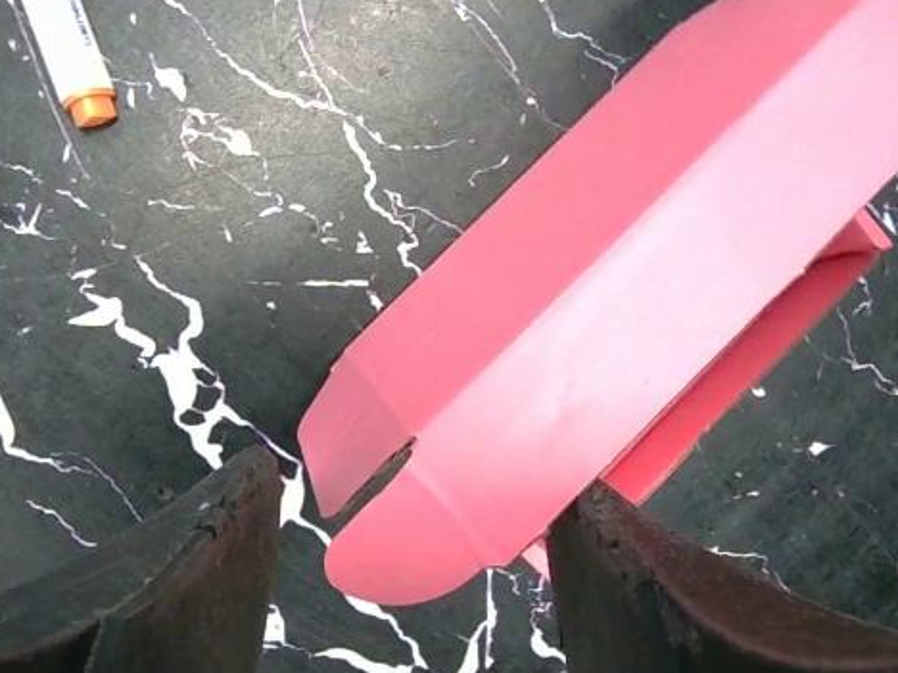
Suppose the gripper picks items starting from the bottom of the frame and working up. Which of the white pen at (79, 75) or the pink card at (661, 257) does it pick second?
The white pen
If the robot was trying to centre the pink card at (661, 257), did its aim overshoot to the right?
No
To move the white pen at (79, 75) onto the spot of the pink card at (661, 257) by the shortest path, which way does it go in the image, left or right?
Right
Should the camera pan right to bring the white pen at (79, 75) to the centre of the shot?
No
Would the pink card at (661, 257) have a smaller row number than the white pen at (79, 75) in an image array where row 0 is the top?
No
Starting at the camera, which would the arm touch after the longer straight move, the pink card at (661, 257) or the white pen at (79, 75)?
The white pen
